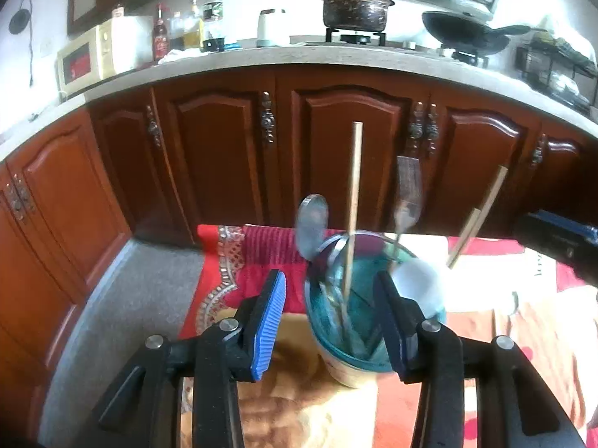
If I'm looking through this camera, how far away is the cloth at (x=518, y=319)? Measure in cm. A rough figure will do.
29 cm, roughly.
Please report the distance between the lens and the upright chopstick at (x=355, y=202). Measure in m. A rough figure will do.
0.22 m from the camera.
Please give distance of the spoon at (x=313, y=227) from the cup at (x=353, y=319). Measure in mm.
Looks like 101 mm.
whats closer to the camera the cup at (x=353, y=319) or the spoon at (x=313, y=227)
The spoon.
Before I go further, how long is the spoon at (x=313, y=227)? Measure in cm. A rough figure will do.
5 cm end to end.
